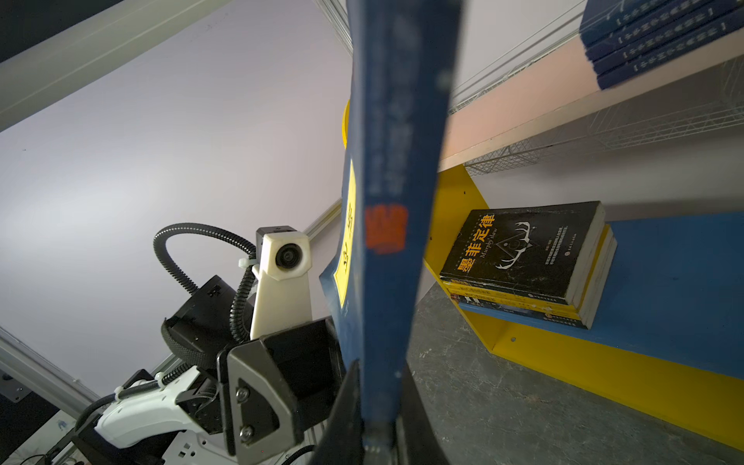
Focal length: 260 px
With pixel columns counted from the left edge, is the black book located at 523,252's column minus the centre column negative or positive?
Positive
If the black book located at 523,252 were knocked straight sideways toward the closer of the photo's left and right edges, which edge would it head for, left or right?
Right
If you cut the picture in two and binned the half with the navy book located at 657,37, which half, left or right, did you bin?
Right
